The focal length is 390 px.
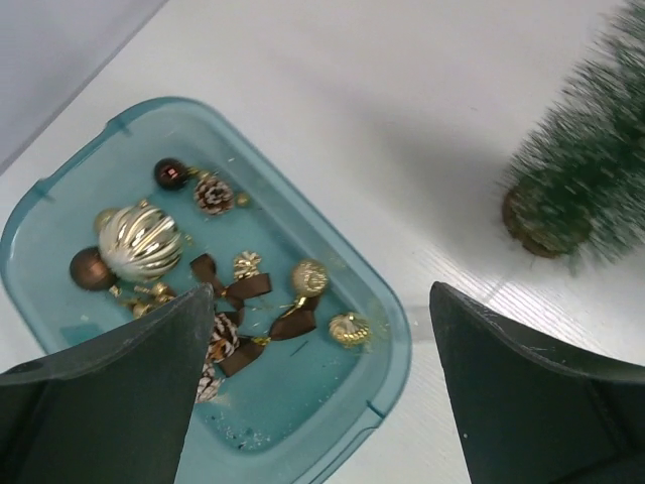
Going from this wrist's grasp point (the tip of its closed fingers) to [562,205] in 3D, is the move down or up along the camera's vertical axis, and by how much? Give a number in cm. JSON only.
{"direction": "up", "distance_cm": 4.7}

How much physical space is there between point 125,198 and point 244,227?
133 millimetres

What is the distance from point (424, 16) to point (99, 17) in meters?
0.39

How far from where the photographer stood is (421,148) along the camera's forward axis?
0.43 m

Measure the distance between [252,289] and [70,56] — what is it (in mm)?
368

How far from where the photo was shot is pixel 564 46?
17.52 inches

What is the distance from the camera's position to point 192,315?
0.13m

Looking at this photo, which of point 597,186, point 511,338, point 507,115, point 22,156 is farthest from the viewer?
point 22,156

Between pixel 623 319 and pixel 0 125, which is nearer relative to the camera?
pixel 623 319

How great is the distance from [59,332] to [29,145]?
0.27 meters

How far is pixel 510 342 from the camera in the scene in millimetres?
89

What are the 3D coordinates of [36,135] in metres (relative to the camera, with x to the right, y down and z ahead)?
(-0.359, -0.136, 0.484)

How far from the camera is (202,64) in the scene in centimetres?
48.1

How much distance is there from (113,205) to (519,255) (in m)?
0.43

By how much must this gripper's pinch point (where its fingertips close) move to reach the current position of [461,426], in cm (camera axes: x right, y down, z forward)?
(4.3, 3.7, -3.1)

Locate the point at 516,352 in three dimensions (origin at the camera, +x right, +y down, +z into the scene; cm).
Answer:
(4.1, 2.3, 8.4)

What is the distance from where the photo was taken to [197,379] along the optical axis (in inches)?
5.13

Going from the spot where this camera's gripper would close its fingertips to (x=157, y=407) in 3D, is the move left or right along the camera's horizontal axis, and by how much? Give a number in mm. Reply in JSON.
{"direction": "left", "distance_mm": 41}

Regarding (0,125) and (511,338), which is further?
(0,125)

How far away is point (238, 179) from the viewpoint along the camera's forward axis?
1.442 ft

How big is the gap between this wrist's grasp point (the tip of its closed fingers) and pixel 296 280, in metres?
0.24

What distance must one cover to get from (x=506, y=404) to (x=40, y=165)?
56.1cm

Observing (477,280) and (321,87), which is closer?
(477,280)

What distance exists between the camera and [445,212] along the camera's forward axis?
41.4cm

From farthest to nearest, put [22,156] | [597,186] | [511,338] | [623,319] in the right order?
[22,156]
[623,319]
[597,186]
[511,338]

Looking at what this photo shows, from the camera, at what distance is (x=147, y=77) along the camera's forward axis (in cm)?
48.3

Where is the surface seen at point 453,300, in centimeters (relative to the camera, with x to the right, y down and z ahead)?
(4.0, 1.8, 12.4)
